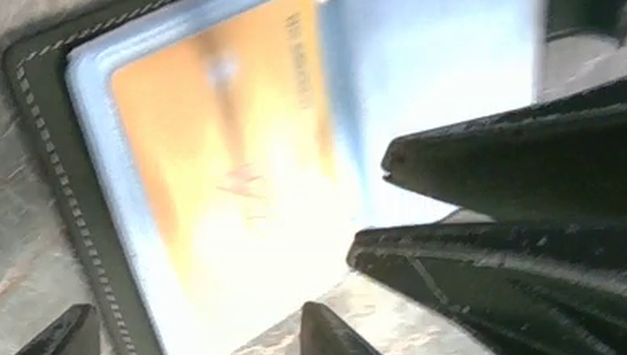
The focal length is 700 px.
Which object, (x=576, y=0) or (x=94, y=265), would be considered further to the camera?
(x=576, y=0)

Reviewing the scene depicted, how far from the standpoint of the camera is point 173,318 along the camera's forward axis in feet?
0.58

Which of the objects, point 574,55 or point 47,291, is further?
point 574,55

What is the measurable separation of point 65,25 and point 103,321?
7.6 centimetres

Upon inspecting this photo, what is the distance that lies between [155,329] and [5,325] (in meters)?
0.04

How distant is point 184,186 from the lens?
0.538 feet

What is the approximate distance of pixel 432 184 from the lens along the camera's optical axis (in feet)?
0.57

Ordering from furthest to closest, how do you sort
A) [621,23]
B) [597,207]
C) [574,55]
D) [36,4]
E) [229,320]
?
1. [574,55]
2. [621,23]
3. [229,320]
4. [597,207]
5. [36,4]

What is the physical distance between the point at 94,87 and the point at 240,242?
0.06m

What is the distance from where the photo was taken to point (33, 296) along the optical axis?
0.522 feet

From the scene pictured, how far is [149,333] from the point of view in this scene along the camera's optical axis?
17.9 centimetres

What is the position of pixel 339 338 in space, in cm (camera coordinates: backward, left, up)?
(-11.7, -0.4, -2.7)

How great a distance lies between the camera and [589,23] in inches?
8.85

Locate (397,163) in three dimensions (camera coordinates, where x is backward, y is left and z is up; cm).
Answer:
(-17.1, -1.9, 0.3)

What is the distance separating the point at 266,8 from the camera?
0.530ft

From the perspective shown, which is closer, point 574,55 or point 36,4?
point 36,4

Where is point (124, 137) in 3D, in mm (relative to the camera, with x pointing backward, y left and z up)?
(-149, 42, 9)

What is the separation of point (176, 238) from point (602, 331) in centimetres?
9.3

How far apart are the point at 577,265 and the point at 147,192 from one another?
3.53 inches

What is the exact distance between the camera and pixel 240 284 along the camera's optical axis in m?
0.19

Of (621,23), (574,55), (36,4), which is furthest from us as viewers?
(574,55)

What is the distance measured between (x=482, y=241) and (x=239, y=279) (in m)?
0.07

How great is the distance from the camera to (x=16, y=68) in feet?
0.45
